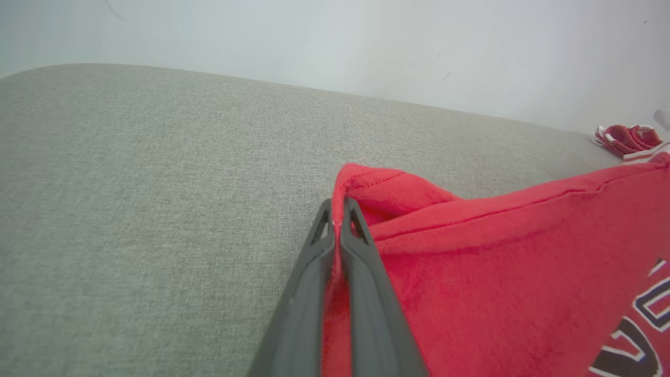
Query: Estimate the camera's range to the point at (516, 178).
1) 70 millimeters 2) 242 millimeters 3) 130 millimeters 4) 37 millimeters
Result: 2) 242 millimeters
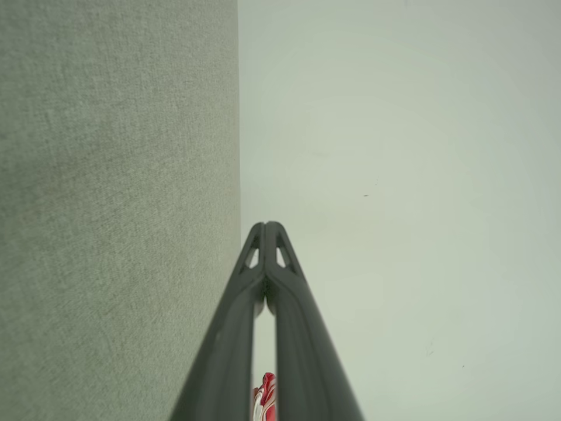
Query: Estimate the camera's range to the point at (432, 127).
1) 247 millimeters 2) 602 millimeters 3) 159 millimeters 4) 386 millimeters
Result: 4) 386 millimeters
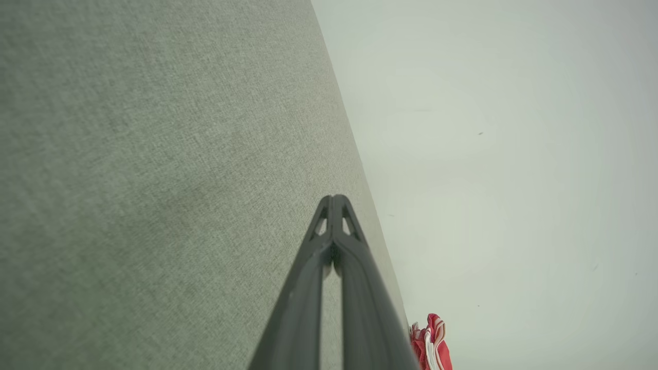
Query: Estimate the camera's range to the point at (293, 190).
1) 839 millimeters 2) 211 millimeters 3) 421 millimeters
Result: 2) 211 millimeters
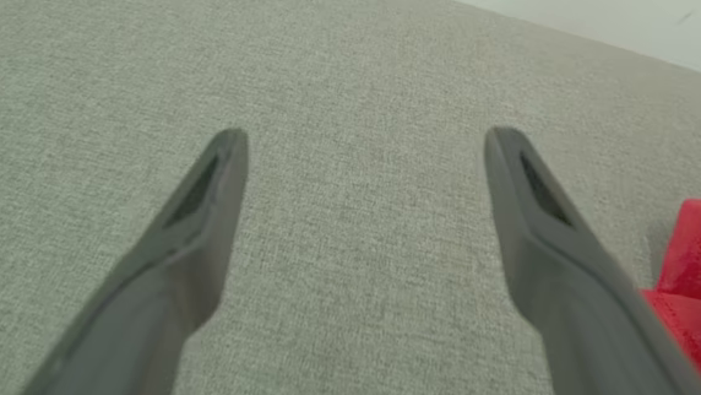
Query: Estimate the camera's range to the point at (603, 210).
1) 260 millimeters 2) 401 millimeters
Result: 1) 260 millimeters
